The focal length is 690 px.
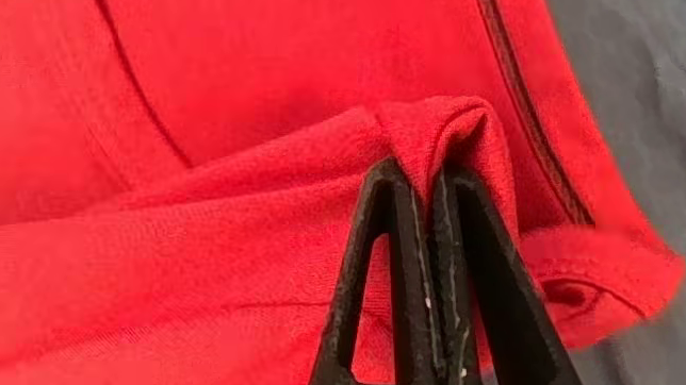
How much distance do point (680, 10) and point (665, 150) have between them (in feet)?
0.09

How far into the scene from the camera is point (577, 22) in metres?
0.13

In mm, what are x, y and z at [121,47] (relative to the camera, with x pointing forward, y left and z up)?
(159, 51, 33)

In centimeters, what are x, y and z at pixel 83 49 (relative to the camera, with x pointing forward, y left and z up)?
(15.8, 5.9, 3.3)

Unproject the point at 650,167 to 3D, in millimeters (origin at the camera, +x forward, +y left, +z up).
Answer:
(134, -61, 5)

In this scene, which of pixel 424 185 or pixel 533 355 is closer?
pixel 533 355

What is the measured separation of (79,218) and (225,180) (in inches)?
1.37

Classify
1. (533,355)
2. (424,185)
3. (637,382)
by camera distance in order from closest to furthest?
(533,355) < (424,185) < (637,382)

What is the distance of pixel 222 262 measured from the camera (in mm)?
140

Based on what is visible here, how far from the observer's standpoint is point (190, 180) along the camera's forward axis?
0.470 ft

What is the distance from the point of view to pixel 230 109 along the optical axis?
0.15 m

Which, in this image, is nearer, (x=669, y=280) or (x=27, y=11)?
(x=669, y=280)

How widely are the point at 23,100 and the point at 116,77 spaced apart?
0.02m

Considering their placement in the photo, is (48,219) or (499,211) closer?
(499,211)

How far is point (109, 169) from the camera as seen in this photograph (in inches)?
6.30

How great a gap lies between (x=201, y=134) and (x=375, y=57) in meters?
0.04

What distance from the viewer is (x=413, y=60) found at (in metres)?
0.14

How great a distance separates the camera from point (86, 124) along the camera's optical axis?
0.16m

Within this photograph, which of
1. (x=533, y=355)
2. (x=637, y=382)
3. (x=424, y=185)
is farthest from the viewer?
(x=637, y=382)

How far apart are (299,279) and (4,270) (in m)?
0.07

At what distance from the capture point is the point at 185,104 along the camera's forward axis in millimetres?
157

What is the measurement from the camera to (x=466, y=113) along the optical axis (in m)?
0.12
